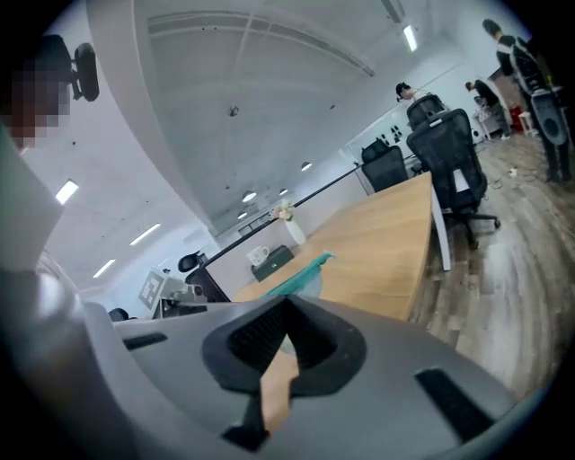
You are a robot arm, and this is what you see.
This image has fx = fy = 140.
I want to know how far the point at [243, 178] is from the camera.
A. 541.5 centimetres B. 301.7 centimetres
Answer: A
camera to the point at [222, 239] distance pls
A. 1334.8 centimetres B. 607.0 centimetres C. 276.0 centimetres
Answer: B
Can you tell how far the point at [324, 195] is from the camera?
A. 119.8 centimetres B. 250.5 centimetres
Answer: A
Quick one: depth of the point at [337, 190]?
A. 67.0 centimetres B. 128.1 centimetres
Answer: B
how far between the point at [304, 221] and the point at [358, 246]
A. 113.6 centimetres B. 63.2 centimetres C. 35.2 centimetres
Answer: B
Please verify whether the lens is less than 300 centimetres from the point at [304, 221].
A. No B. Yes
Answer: B
